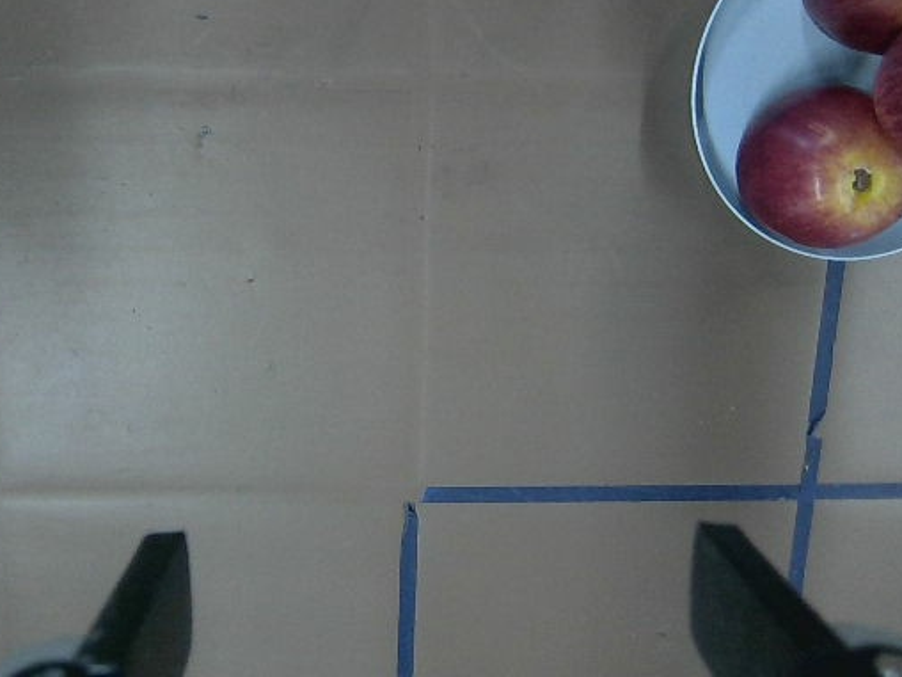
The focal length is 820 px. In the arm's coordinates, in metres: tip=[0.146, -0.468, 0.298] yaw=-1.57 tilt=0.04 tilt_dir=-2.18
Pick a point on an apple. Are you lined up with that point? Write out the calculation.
Apple: pixel (826, 180)
Spot straight below the gripper: (381, 288)
Error right in the image ≈ 0.207 m
Error up in the image ≈ 0.058 m
Image right, in the arm's axes = (cos(yaw), sin(yaw)) = (cos(-1.57), sin(-1.57)) = (0.001, -1.000)
Image up, in the arm's axes = (-sin(yaw), cos(yaw)) = (1.000, 0.001)
Move = error right × image right + error up × image up = 0.207 × (0.001, -1.000) + 0.058 × (1.000, 0.001) = (0.058, -0.207) m
Goal = tip + move = (0.146, -0.468) + (0.058, -0.207) = (0.204, -0.675) m
Distance to move = √(0.058² + (-0.207)²) = 0.215 m
Lined up (within 0.02 m)? 0.215 ≥ 0.02, so no
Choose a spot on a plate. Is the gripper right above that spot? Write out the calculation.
Plate: pixel (764, 50)
Spot straight below the gripper: (381, 288)
Error right in the image ≈ 0.204 m
Error up in the image ≈ 0.123 m
Image right, in the arm's axes = (cos(yaw), sin(yaw)) = (cos(-1.57), sin(-1.57)) = (0.001, -1.000)
Image up, in the arm's axes = (-sin(yaw), cos(yaw)) = (1.000, 0.001)
Move = error right × image right + error up × image up = 0.204 × (0.001, -1.000) + 0.123 × (1.000, 0.001) = (0.123, -0.204) m
Goal = tip + move = (0.146, -0.468) + (0.123, -0.204) = (0.269, -0.672) m
Distance to move = √(0.123² + (-0.204)²) = 0.238 m
Lined up (within 0.02 m)? 0.238 ≥ 0.02, so no
